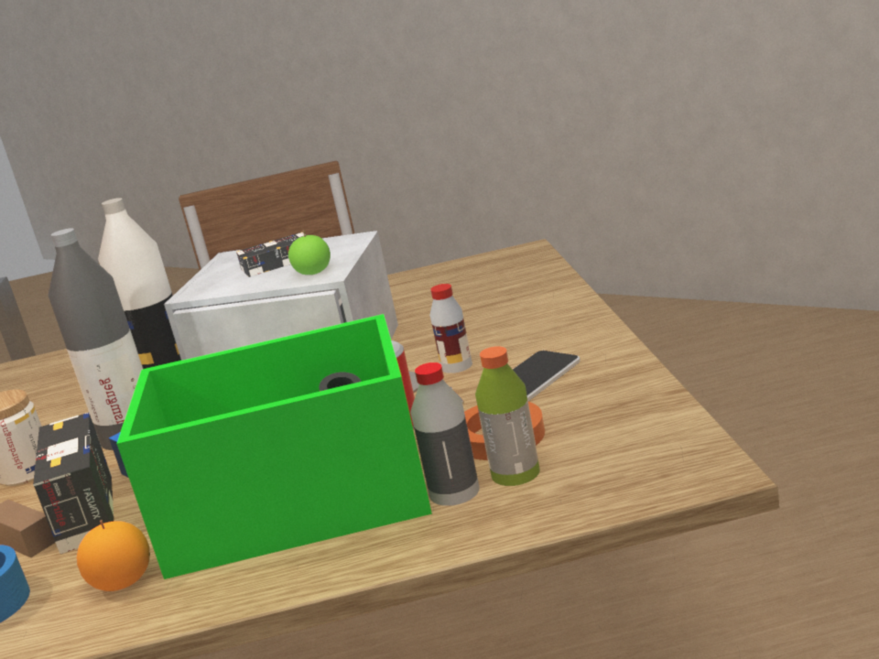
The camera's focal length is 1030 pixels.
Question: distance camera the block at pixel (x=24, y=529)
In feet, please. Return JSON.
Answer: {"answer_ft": 4.0}

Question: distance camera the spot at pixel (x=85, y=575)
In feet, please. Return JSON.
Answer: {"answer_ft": 3.6}

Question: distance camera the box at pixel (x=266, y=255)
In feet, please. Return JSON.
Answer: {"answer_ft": 5.1}

